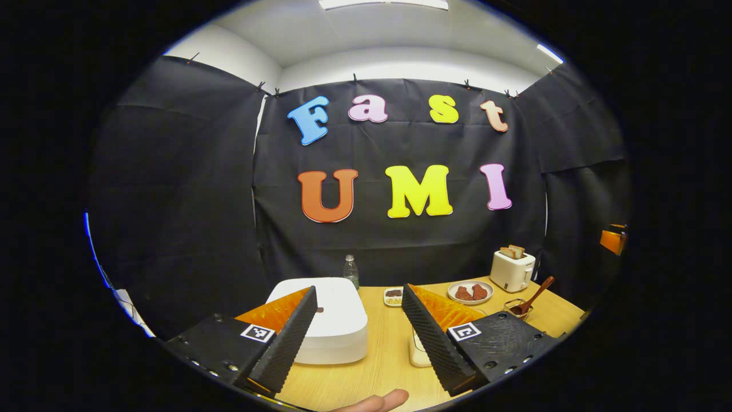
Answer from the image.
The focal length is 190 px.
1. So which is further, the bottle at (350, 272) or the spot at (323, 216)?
The spot at (323, 216)
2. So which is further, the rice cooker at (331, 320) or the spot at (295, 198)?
The spot at (295, 198)
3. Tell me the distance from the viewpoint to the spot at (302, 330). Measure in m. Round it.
Approx. 0.09 m
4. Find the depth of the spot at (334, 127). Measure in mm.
Approx. 894 mm
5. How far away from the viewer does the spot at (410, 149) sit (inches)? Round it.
Approx. 34 in
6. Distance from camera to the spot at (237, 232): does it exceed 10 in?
Yes
